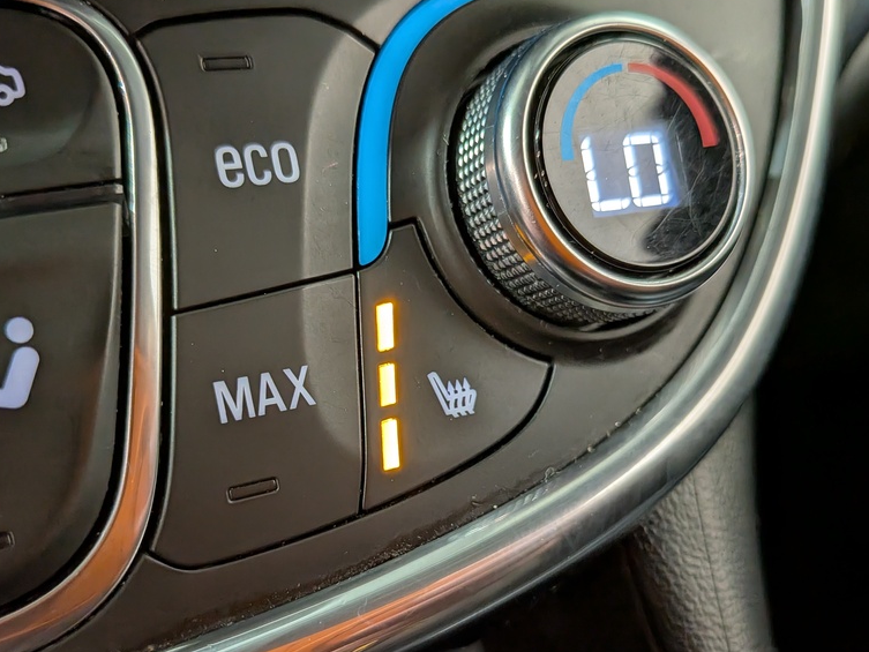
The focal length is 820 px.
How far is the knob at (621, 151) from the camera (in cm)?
11.2
